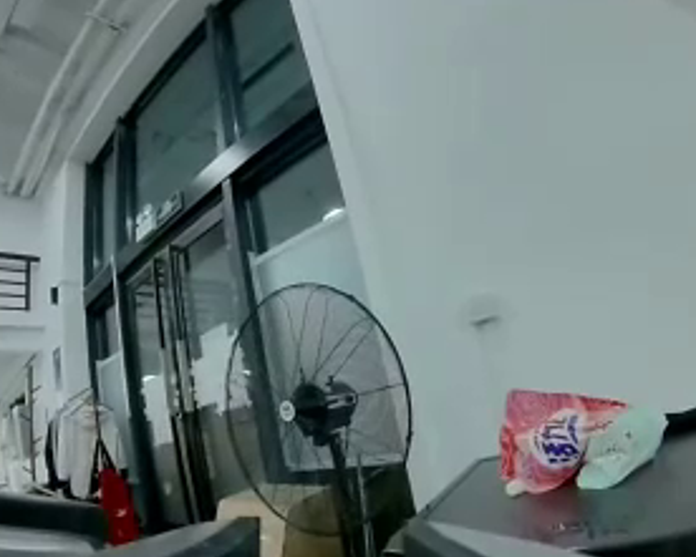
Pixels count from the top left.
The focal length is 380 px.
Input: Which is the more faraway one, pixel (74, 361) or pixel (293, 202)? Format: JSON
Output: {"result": "pixel (74, 361)"}
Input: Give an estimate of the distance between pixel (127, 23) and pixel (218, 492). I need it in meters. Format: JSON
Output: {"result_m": 4.29}
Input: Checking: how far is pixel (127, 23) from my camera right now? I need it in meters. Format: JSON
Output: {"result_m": 3.13}
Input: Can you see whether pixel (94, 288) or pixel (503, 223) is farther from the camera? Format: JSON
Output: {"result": "pixel (94, 288)"}
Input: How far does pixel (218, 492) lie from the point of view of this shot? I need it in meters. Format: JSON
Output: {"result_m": 2.18}
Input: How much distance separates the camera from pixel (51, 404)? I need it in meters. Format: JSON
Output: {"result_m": 3.46}
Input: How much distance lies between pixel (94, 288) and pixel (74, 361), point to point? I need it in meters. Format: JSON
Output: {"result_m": 0.83}
